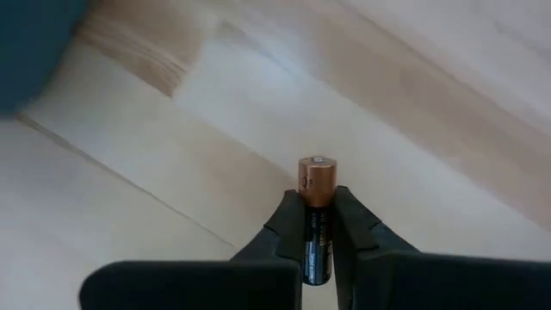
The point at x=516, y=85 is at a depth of 4.9 inches.
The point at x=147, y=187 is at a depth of 5.1 inches.
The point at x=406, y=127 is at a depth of 5.0 inches.
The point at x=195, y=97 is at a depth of 5.0 inches.
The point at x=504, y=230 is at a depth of 5.2 inches.
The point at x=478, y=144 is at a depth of 5.0 inches.
